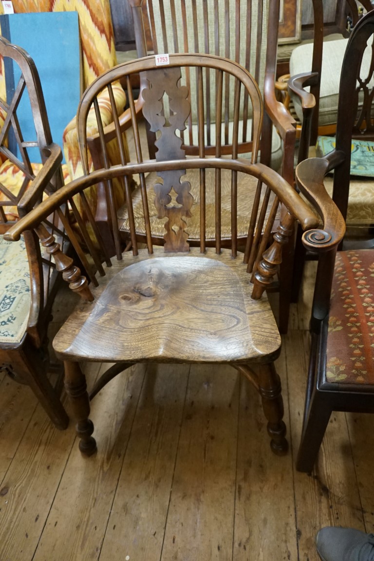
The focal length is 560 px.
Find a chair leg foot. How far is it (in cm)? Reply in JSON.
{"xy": [273, 407], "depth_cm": 129.3}
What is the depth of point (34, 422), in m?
1.530
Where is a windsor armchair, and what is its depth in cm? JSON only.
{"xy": [177, 272], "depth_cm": 136.1}
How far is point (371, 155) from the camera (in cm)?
162.7
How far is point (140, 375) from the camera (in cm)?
163.2
